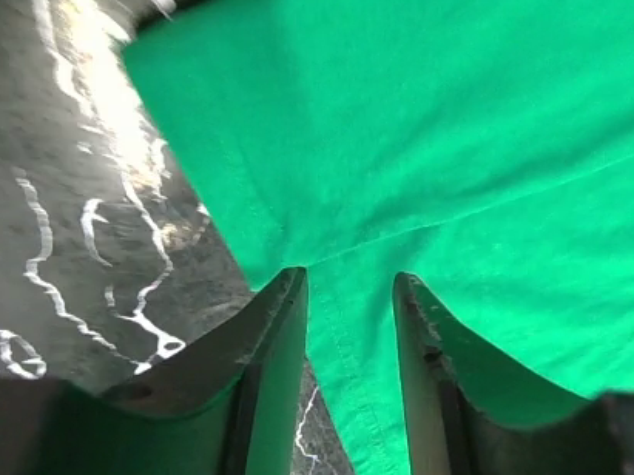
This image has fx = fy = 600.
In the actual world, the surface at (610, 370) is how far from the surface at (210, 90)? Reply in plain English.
Measured in 3D, the distance from the surface at (610, 370) to the surface at (210, 90) is 24.0 cm.
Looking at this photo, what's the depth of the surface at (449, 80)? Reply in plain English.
The z-distance from the camera to the surface at (449, 80) is 20.1 cm.
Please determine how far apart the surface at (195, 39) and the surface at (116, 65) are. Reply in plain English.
Taking depth into account, the surface at (195, 39) and the surface at (116, 65) are 2.6 cm apart.
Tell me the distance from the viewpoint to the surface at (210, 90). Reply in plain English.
In this image, the depth of the surface at (210, 90) is roughly 19.4 cm.
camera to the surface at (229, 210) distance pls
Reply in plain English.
The camera is separated from the surface at (229, 210) by 21.8 cm.
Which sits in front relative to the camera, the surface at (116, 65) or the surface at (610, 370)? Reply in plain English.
Checking the surface at (116, 65) against the surface at (610, 370), the one with less depth is the surface at (116, 65).
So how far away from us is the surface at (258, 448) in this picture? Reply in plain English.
In this image, the depth of the surface at (258, 448) is roughly 8.1 cm.
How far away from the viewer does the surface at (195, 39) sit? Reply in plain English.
The z-distance from the camera to the surface at (195, 39) is 18.5 cm.
